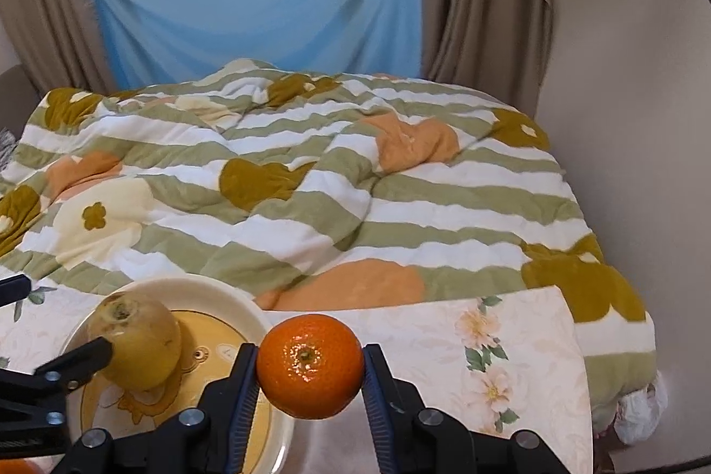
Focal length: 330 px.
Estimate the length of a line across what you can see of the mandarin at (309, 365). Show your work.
Actual size ≈ 3.6 cm
Edges: (303, 315), (316, 419)
Size in the image = √((316 − 303)² + (419 − 315)²) = 105 px
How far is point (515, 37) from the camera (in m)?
0.777
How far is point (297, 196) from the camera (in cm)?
52.2
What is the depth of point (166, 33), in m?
1.045
